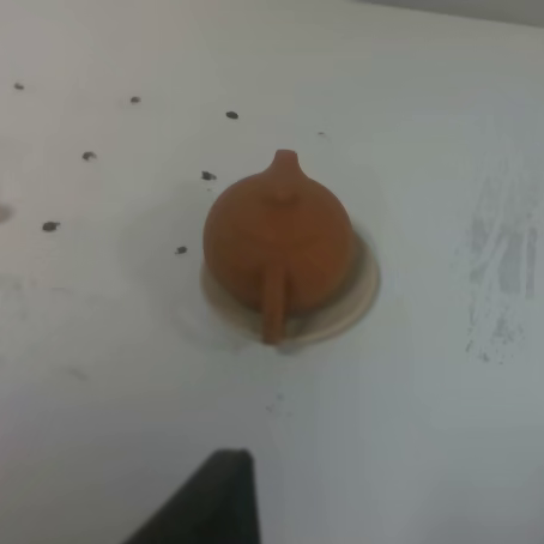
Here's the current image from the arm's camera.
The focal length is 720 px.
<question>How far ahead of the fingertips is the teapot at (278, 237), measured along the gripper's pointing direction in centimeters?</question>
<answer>27.9</answer>
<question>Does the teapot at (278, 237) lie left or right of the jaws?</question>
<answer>left</answer>
